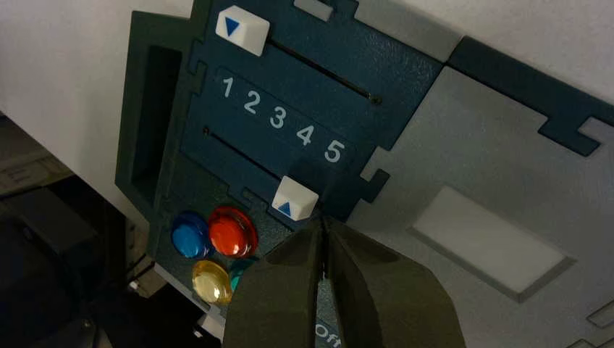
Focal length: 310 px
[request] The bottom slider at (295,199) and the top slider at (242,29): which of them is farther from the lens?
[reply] The bottom slider.
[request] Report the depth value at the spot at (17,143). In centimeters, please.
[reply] 139.7 centimeters.
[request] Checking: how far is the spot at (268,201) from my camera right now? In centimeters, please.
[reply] 16.1 centimeters.
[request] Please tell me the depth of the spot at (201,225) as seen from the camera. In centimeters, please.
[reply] 18.6 centimeters.
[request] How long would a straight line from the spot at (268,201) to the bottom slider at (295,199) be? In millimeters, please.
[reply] 27 millimeters.
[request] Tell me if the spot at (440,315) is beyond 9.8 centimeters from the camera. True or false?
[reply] False.
